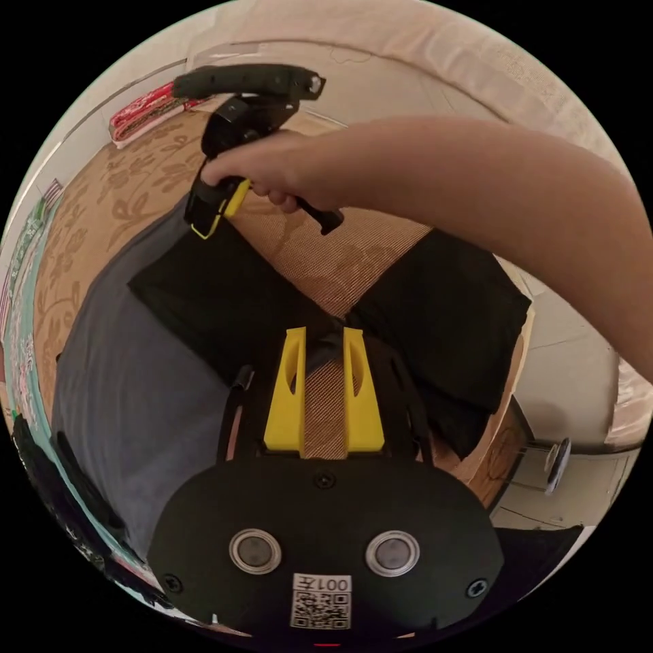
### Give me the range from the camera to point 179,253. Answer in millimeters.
197 mm

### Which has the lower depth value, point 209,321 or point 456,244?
point 209,321

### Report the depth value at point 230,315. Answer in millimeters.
190 mm

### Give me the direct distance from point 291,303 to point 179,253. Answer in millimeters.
177 mm

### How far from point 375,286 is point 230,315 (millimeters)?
163 mm

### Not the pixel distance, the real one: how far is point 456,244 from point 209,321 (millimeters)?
355 mm

